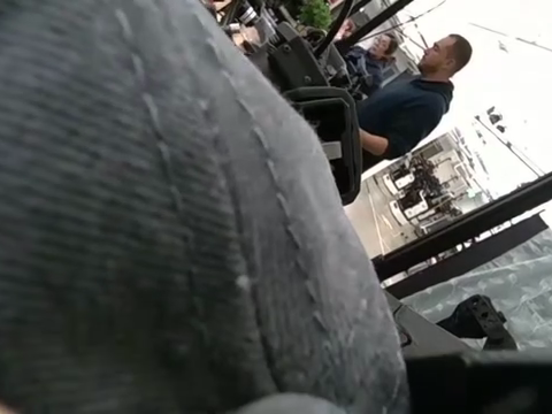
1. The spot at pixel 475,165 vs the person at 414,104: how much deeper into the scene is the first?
That's about 2.17 metres.
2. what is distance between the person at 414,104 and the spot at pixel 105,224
1.97 metres or so.
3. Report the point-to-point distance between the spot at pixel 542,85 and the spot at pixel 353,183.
About 4.39 metres, straight-line.
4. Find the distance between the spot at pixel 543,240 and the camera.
Close to 2.06 metres.
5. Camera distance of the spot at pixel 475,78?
Around 3.97 metres.
